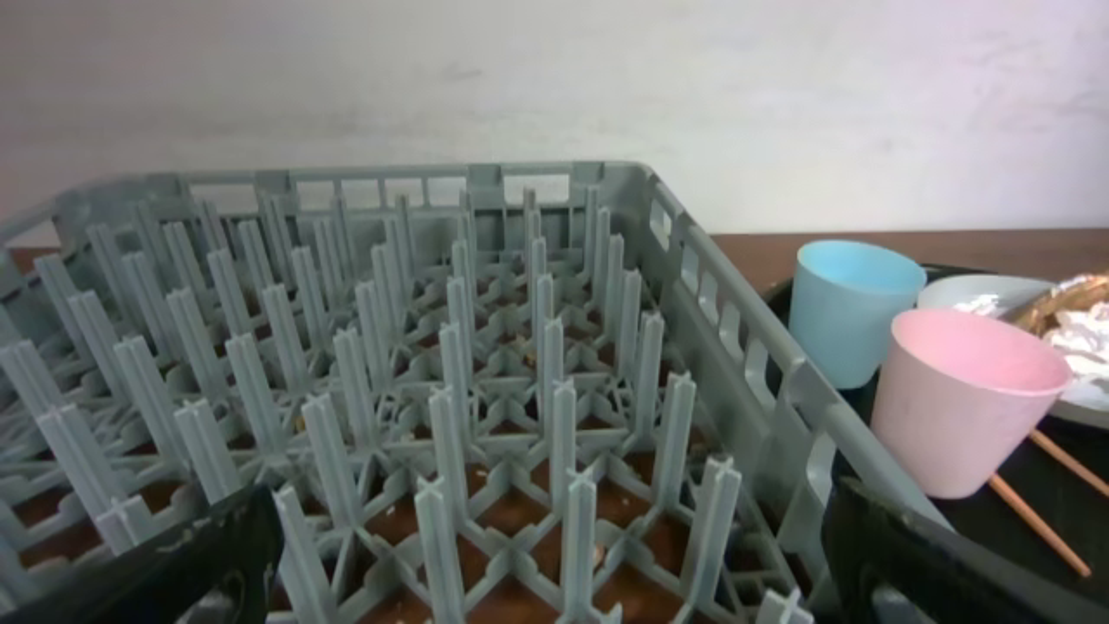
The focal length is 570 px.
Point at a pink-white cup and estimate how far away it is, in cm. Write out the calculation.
Position in the image: (948, 448)
Opposite edges: (892, 338), (1017, 445)
Apparent size = √((1017 - 892)² + (445 - 338)²) = 165 px
Real size ≈ 7.9 cm
Distance = focal length × real size / apparent size = 570 × 7.9 / 165 = 27.3 cm
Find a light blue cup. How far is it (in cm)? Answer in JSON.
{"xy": [844, 304], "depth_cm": 34.9}
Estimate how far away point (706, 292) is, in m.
0.360
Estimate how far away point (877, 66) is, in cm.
56.4
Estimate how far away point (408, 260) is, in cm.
49.3
